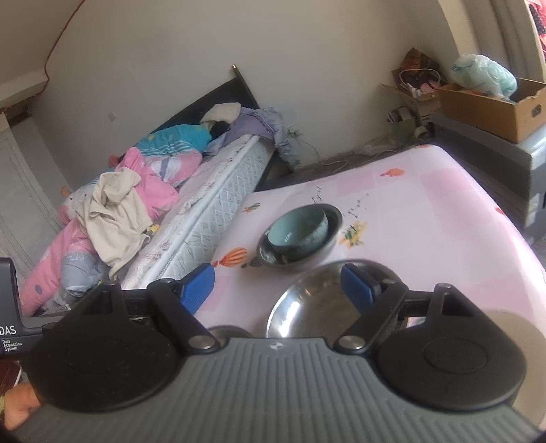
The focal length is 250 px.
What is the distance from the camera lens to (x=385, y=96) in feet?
5.244

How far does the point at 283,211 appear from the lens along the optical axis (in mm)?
646

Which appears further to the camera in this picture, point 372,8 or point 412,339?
point 372,8

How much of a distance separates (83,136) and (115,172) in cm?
221.1

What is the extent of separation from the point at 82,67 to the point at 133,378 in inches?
126.07

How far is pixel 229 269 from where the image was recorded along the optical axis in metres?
0.543

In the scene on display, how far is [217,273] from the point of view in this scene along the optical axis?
1.808 feet

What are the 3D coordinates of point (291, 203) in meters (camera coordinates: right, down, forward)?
(0.039, -0.012, 0.665)

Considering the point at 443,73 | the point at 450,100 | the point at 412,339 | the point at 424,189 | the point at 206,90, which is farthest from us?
the point at 206,90

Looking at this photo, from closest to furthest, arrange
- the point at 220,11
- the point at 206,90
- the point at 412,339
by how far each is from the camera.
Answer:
the point at 412,339, the point at 220,11, the point at 206,90

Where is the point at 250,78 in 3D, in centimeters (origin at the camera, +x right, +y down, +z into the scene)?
(-19.7, -98.1, 174.5)

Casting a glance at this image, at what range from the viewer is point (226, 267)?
55.7 cm

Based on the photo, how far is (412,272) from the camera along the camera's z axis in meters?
0.323

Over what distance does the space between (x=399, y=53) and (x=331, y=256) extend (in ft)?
5.511

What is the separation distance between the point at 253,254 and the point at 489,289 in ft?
1.500

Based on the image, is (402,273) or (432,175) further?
(432,175)

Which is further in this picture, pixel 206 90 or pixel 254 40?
pixel 206 90

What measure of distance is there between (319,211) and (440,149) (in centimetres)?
37.5

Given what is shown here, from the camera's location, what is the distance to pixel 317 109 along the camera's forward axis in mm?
1789

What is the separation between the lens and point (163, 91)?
190.8 centimetres

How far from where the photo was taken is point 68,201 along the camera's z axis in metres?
1.391

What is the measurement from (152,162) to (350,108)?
1386mm

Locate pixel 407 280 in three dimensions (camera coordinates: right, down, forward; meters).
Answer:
(0.184, 0.101, 0.315)
